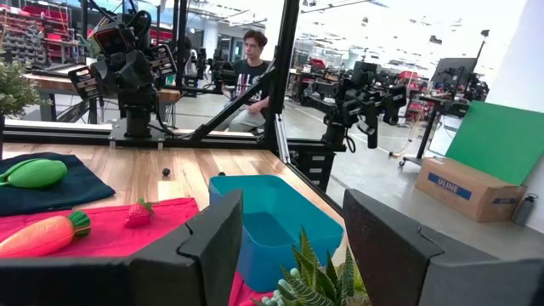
### To carry something from the carrot over to the strawberry seen at (x=140, y=211), which direction in the camera image does the arm travel, left or right?
right

### Would a robot be mistaken if it reported that the carrot appears right of the strawberry seen at (x=140, y=211) in the camera image?
yes

